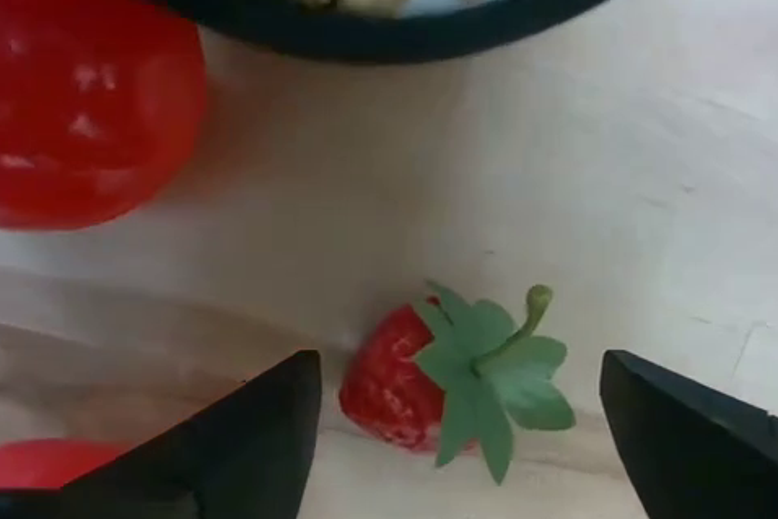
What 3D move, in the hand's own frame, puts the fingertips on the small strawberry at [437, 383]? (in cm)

Left 0.8 centimetres, down 0.1 centimetres and back 0.2 centimetres.

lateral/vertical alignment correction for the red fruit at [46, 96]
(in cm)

Left 6.2 centimetres and up 5.5 centimetres.

